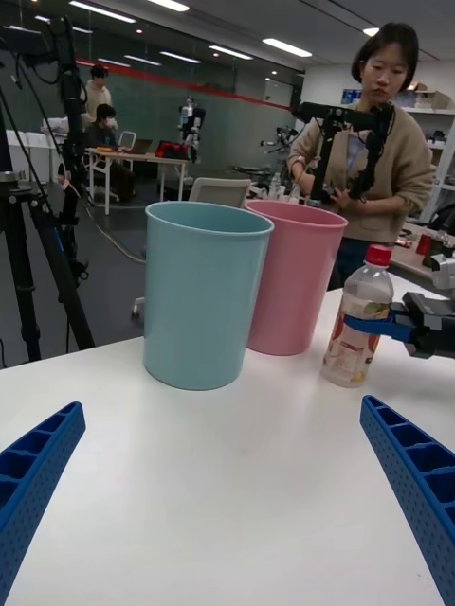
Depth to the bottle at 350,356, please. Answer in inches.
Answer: 19.9in.
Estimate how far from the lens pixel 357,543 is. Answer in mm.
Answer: 317mm.
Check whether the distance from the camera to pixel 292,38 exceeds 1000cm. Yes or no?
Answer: No.
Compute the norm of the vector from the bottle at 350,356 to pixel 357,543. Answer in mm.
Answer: 240mm.
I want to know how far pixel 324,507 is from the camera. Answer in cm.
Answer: 34.3cm.
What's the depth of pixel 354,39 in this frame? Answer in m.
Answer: 4.797m.
